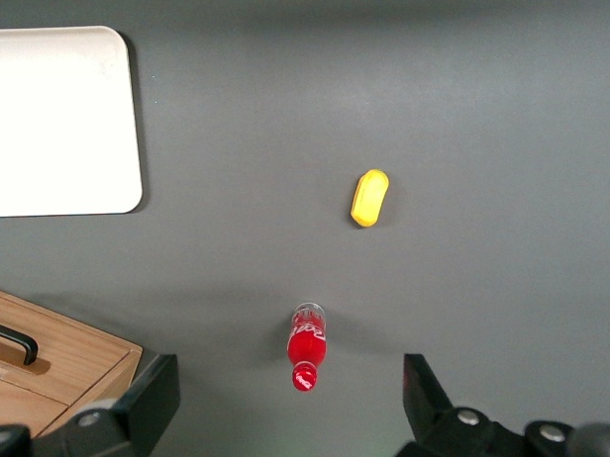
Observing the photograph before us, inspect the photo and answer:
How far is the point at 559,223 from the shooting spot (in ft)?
1.921

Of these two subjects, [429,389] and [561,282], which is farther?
[561,282]

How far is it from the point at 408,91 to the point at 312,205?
21.9 centimetres

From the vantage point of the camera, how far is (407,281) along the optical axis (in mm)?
602

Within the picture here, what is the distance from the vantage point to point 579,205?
0.581 meters

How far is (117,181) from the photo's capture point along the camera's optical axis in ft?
1.897

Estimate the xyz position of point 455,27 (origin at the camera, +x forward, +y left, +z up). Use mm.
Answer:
(541, -215, 289)

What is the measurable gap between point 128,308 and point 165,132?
286 millimetres

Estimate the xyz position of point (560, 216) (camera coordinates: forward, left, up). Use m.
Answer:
(0.584, -0.399, 0.019)

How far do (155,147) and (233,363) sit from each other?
0.363m

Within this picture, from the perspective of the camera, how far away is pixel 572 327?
61.3 cm

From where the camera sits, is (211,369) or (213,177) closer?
(213,177)

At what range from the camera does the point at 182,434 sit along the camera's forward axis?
647 mm

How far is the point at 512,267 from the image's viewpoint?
59.8cm

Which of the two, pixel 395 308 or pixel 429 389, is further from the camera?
pixel 395 308

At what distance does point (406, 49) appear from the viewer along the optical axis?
1.795 ft

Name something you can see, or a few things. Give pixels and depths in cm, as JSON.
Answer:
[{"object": "wooden drawer cabinet", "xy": [49, 360], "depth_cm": 50.9}]

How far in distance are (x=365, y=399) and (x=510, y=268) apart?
0.319 metres
